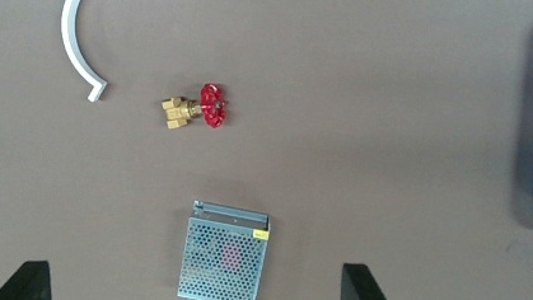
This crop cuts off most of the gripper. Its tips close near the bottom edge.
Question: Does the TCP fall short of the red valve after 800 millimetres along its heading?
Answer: No

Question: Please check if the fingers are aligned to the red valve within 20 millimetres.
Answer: No

